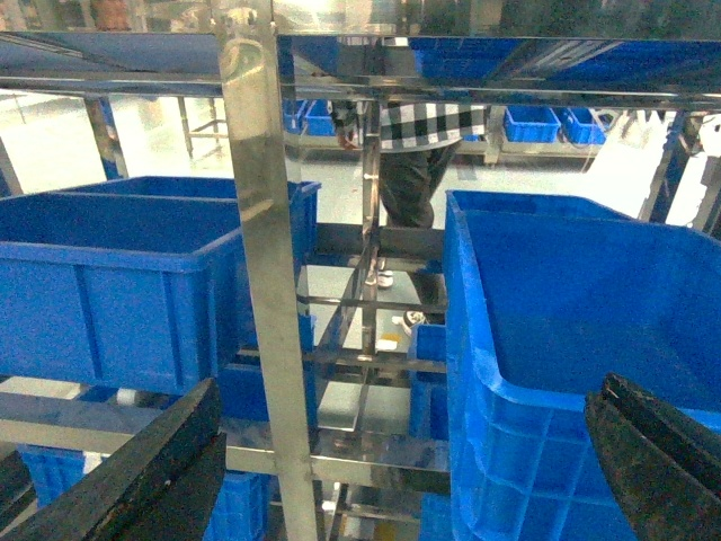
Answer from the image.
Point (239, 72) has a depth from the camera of 27.0cm.
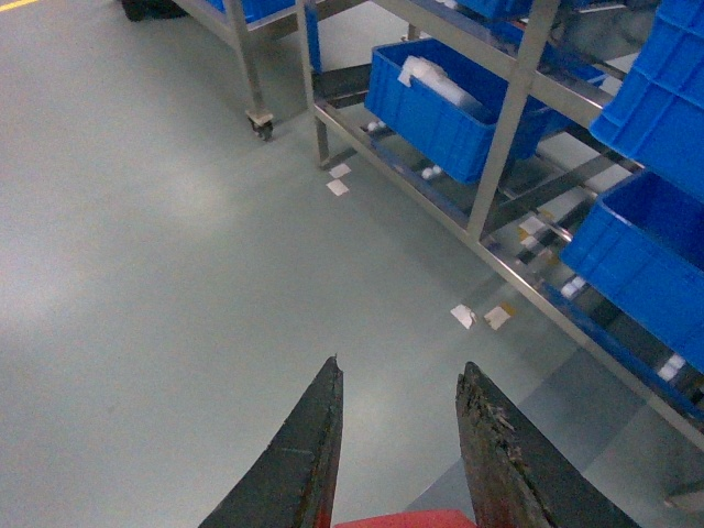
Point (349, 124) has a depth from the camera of 121.6cm.
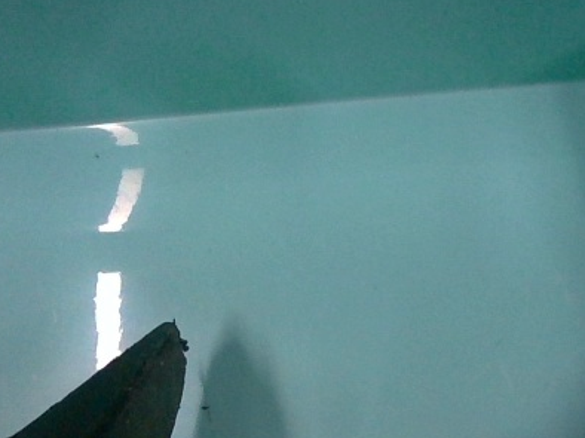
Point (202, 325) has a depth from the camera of 11.5cm.
